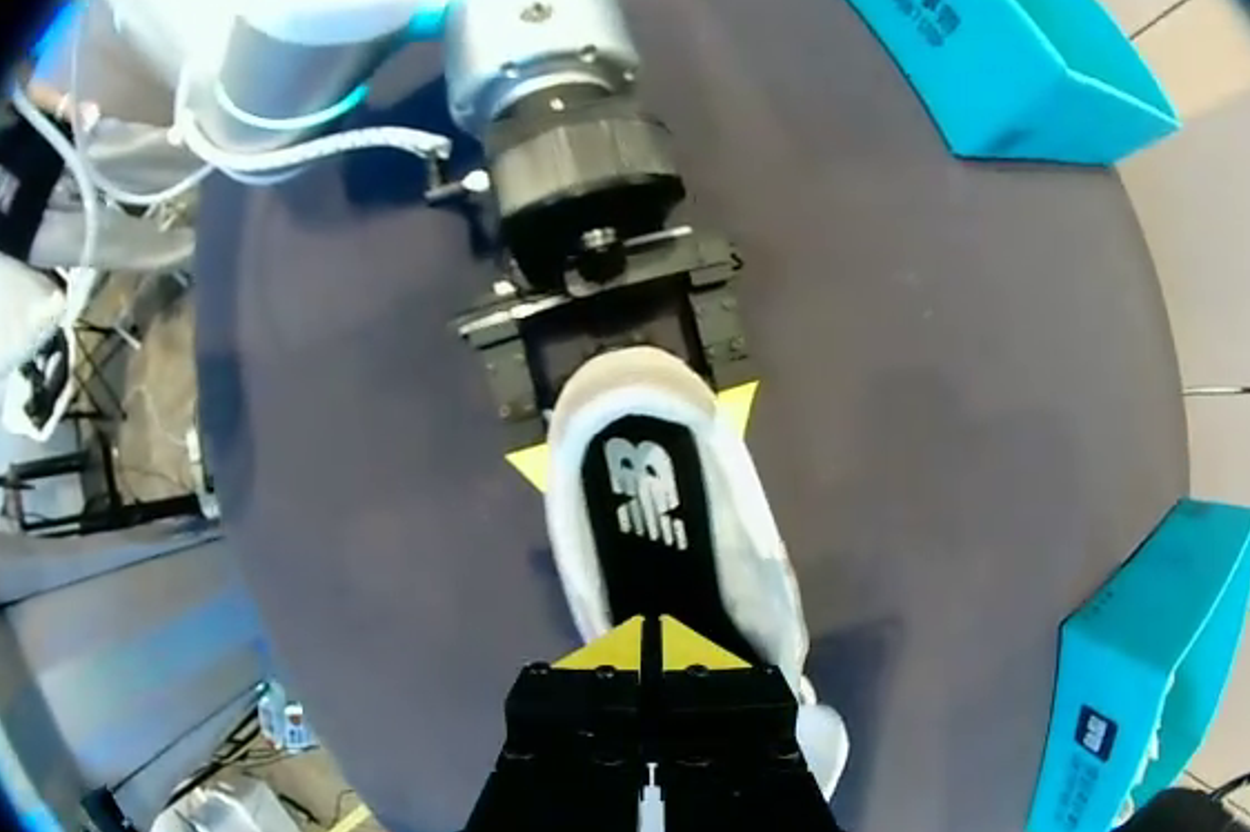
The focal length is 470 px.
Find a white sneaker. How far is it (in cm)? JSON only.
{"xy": [655, 501], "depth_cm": 22.2}
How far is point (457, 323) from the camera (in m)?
0.196
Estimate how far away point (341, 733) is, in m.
0.260
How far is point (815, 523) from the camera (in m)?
0.266
